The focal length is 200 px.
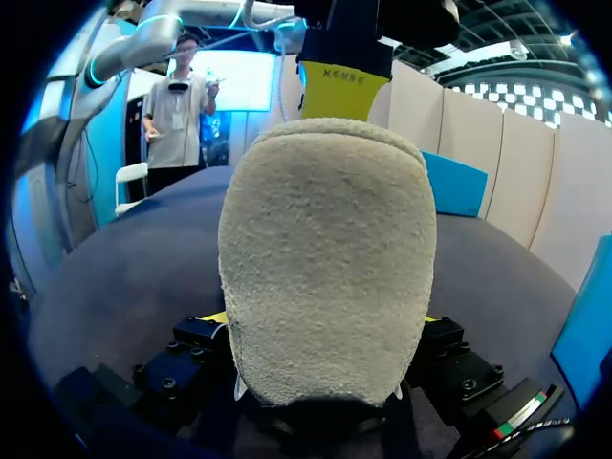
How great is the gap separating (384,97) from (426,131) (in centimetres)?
61.7

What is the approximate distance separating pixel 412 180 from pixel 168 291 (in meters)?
0.200

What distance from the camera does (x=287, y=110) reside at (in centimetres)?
166.7

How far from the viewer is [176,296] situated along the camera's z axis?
0.139 metres

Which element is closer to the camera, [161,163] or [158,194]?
[158,194]

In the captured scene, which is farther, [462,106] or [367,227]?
[462,106]

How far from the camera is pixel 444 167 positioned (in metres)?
0.389

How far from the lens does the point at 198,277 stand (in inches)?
6.60

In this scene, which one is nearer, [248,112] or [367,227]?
[367,227]

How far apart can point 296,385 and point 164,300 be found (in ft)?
0.495

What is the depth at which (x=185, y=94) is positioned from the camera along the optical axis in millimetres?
834

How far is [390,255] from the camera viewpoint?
0.177 feet

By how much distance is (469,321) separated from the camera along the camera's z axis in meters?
0.137

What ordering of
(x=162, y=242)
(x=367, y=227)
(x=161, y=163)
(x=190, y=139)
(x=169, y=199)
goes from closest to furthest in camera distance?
(x=367, y=227)
(x=162, y=242)
(x=169, y=199)
(x=161, y=163)
(x=190, y=139)

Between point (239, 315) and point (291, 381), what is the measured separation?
0.028m

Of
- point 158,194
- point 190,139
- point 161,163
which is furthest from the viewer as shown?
point 190,139

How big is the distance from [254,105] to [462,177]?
182.3cm

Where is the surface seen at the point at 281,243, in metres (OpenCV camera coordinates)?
(-0.010, 0.002, 0.054)

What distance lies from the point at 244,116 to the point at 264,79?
1.388ft

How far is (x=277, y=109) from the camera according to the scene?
65.21 inches

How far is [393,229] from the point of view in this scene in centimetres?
5.3

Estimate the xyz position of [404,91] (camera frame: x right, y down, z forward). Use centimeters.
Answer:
(83.1, -139.8, 145.7)

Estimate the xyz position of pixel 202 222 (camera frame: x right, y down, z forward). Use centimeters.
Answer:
(-18.5, -2.1, 28.0)
